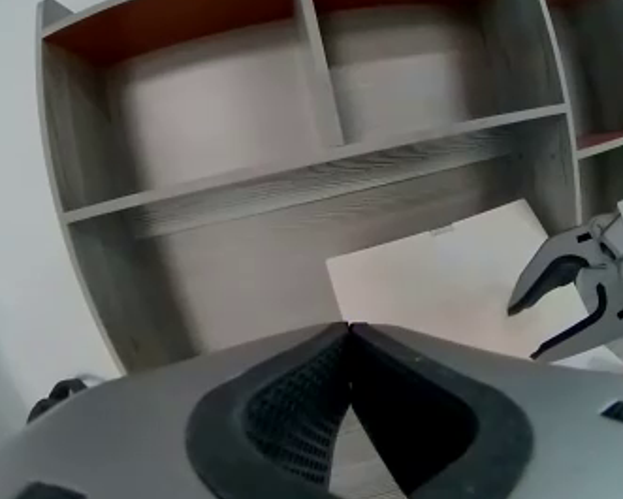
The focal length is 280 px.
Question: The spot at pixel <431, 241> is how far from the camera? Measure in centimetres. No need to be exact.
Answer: 33 centimetres.

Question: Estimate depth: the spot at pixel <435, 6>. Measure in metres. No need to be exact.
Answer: 0.33 metres.

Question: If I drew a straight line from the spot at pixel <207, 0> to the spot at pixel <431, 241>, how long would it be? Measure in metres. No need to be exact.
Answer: 0.40 metres.

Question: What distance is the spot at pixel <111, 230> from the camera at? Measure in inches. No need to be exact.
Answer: 14 inches.

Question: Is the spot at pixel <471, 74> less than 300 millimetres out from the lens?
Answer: No.

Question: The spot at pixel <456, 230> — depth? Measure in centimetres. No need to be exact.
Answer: 34 centimetres.

